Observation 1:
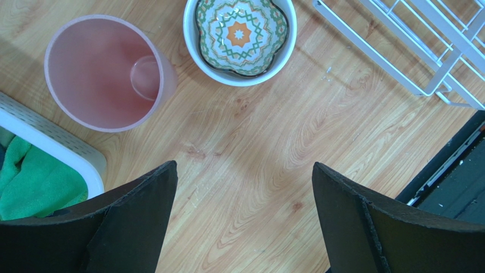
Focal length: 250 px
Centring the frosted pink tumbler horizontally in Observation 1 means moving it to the right.
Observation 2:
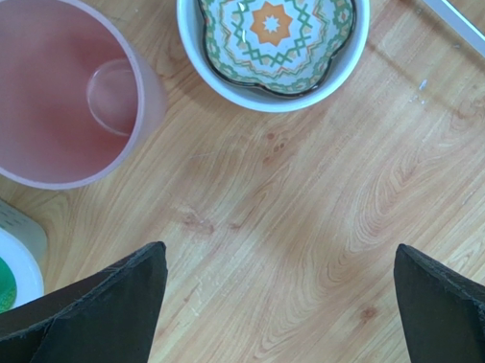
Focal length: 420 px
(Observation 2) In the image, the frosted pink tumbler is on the left.
